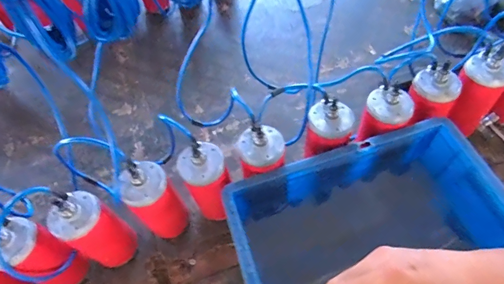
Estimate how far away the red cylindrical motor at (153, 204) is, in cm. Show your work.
Edges: (126, 166), (187, 226)
True size ~ 14.7 cm
Size in pixels = sqrt((187 - 126)**2 + (226 - 166)**2) = 86 px
Focal length ~ 350 px
Depth = focal length * true size / size in pixels = 350 * 14.7 / 86 = 59.8 cm
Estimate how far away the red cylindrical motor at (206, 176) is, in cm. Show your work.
Edges: (187, 147), (225, 219)
True size ~ 14.1 cm
Size in pixels = sqrt((225 - 187)**2 + (219 - 147)**2) = 81 px
Depth = focal length * true size / size in pixels = 350 * 14.1 / 81 = 60.9 cm
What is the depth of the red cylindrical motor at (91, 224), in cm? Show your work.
Edges: (52, 201), (135, 254)
True size ~ 16.4 cm
Size in pixels = sqrt((135 - 52)**2 + (254 - 201)**2) = 98 px
Depth = focal length * true size / size in pixels = 350 * 16.4 / 98 = 58.6 cm
